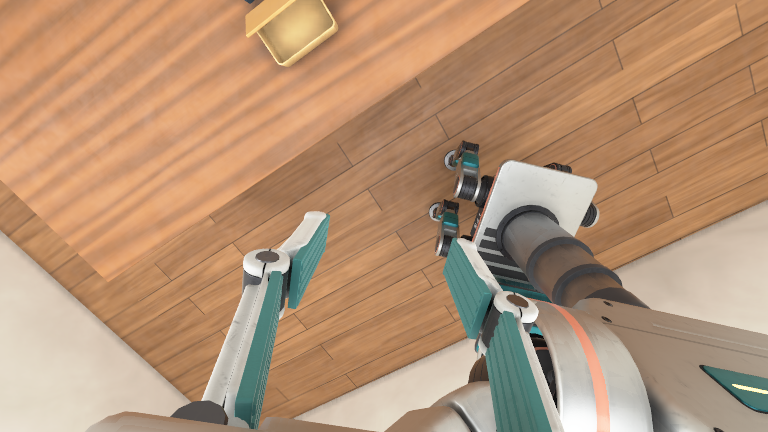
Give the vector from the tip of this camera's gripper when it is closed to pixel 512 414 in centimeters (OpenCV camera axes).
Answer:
(3.4, 3.4, -8.2)

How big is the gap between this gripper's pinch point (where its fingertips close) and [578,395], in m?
0.236

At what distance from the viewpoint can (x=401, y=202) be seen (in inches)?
61.35

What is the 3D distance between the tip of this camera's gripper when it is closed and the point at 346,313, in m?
1.720

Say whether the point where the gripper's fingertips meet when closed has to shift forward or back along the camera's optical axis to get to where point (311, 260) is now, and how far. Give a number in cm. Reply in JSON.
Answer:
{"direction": "back", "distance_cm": 2.5}

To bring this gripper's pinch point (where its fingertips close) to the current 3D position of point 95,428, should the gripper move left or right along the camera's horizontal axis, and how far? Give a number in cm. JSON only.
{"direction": "left", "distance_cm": 4.0}

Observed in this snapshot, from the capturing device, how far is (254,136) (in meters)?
0.734

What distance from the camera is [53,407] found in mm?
1498

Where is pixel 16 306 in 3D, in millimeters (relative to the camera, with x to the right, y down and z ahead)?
(-1812, 446, 1563)

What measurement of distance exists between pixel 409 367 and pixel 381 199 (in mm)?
1055

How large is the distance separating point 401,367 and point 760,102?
214.3 cm

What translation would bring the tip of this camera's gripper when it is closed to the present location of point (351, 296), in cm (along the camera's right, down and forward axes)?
(-18.2, 42.3, 158.2)

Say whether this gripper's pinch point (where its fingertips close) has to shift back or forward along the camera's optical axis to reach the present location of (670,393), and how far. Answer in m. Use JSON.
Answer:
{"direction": "forward", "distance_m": 0.134}

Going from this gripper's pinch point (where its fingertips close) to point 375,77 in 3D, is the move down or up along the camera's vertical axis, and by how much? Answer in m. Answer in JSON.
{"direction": "up", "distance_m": 0.322}

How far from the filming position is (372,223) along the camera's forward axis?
62.99 inches

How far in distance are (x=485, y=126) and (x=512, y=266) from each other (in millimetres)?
688

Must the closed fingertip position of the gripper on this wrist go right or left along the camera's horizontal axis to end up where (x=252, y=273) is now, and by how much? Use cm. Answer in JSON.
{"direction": "left", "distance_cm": 5.0}

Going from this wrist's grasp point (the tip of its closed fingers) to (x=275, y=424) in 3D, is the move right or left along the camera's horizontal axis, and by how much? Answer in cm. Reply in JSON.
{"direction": "left", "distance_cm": 2.0}

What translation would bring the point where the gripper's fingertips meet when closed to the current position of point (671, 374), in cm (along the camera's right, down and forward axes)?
(29.9, 14.4, 16.2)

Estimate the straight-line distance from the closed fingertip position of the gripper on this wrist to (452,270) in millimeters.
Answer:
36
